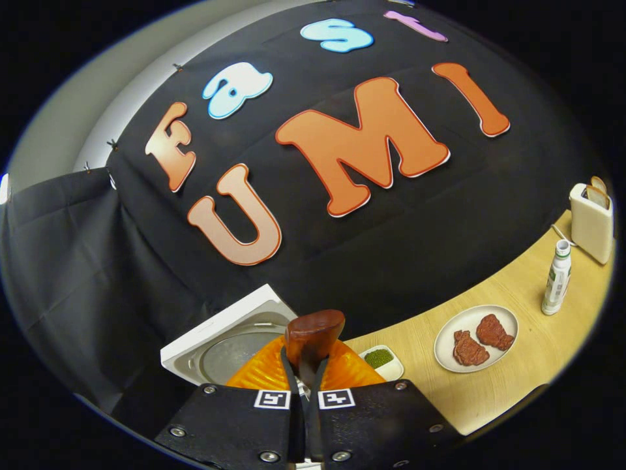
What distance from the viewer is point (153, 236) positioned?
73.3 centimetres

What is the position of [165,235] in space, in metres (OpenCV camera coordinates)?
(-0.619, -0.002, 0.724)

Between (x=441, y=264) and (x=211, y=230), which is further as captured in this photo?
(x=211, y=230)

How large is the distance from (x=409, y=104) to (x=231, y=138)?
50.5cm

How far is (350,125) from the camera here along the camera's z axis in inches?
17.15

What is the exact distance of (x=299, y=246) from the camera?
0.588m

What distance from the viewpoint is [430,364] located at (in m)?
0.327

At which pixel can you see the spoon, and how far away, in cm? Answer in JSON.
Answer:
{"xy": [313, 333], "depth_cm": 9.1}

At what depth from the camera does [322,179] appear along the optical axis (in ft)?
1.636

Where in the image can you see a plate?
(479, 316)

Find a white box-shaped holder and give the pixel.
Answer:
[593,225]

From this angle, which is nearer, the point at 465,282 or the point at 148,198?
the point at 465,282

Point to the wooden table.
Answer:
(508, 392)

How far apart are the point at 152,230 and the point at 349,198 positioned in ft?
2.723

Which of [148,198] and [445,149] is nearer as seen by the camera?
[445,149]

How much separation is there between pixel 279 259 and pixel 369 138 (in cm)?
45.6

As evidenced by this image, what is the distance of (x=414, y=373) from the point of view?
33.0cm

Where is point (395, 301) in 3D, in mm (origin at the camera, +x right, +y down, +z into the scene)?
(255, 229, 575)

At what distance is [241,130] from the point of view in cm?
50.6

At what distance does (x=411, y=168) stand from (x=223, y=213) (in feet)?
1.860

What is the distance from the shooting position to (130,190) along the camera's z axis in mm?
686

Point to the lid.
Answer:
[222,349]

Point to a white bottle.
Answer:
(556, 277)
